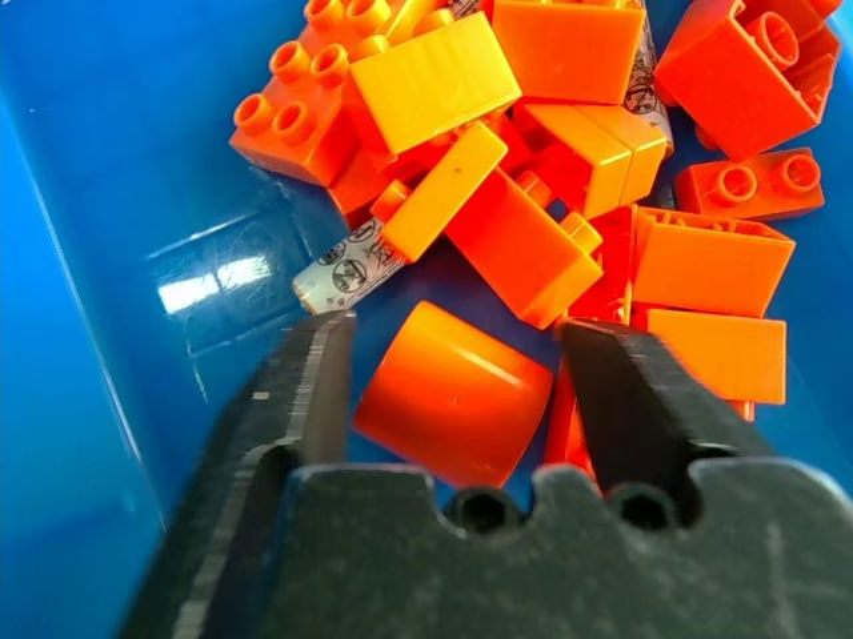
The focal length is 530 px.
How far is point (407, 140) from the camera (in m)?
0.103
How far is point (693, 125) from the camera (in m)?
0.138
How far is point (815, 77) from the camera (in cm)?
12.0
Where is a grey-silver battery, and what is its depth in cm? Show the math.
Location: (360, 262)
Opposite edges: (331, 250), (366, 295)
Apparent span = √((366 - 331)² + (295 - 250)²) = 57 px
True span ≈ 1.3 cm
Depth = focal length · true span / apparent span = 530 · 1.3 / 57 = 12.1 cm
